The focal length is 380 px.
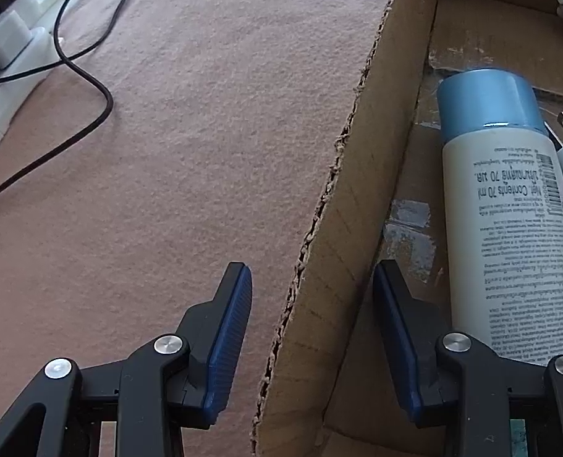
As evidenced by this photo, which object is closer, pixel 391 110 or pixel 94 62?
pixel 391 110

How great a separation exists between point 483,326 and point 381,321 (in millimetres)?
30

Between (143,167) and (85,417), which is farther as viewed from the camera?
(143,167)

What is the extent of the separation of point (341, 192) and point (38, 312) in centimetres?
16.1

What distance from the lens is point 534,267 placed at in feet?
0.303

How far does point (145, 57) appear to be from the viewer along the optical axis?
0.211m

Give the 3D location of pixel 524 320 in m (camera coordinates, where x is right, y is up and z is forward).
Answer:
(0.066, -0.028, 0.089)

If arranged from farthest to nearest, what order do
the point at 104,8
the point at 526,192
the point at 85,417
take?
the point at 104,8, the point at 526,192, the point at 85,417

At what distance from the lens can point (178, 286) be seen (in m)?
0.151

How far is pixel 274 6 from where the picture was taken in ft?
0.681

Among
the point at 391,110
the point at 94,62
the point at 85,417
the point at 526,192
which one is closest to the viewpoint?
the point at 85,417

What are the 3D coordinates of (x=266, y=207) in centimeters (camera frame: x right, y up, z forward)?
(-0.6, 0.9, 15.6)

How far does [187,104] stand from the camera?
188 millimetres

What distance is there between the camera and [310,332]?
3.43 inches

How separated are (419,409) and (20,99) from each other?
0.292 m

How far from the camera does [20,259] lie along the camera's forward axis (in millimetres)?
173

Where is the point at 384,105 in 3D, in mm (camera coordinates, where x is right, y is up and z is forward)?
(32, 38, 110)

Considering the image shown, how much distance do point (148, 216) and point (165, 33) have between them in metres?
0.132

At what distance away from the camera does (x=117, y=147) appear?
0.187 meters

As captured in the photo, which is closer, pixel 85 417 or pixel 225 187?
pixel 85 417

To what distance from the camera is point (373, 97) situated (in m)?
0.100

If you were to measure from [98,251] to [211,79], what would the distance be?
106 mm

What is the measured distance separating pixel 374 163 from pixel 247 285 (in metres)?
0.054
